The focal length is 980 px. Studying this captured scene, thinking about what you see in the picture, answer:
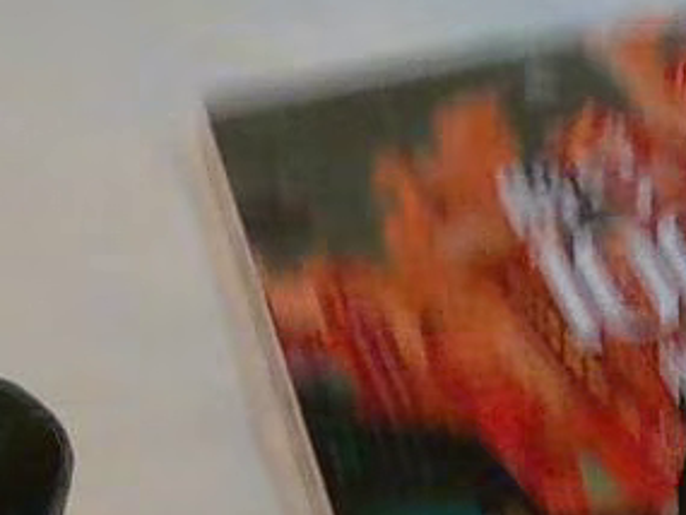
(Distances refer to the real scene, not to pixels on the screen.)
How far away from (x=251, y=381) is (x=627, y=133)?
9.3 cm

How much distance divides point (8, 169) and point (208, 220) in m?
0.046

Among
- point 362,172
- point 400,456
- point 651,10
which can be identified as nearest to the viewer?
point 400,456

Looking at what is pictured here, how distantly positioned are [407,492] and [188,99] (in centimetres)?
11.4

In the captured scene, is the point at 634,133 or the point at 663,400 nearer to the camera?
the point at 663,400

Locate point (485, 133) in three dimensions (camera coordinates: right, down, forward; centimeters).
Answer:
(2.9, -2.5, 20.8)

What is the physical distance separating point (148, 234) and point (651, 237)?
10.0cm

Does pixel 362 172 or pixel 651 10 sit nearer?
pixel 362 172

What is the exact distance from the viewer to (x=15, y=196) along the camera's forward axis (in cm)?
20.8

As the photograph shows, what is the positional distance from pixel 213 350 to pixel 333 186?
0.042 m

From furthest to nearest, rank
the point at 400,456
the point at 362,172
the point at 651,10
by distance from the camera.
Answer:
the point at 651,10
the point at 362,172
the point at 400,456

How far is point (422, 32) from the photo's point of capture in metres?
0.250

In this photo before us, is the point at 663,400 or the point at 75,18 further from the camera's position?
the point at 75,18

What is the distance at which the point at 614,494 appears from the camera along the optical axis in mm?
156

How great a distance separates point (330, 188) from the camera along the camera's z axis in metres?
0.201

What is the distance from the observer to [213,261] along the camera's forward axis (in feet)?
0.658

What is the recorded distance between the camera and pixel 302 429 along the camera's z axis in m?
0.168

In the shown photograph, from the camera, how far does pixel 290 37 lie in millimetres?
246

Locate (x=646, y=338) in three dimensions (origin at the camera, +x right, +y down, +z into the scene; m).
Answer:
(0.054, 0.015, 0.175)

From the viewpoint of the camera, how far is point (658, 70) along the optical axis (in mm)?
221

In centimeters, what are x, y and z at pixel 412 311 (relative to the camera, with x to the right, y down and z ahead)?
(1.3, 1.0, 18.0)

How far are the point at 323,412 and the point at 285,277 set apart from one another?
31mm

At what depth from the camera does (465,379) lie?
0.558ft
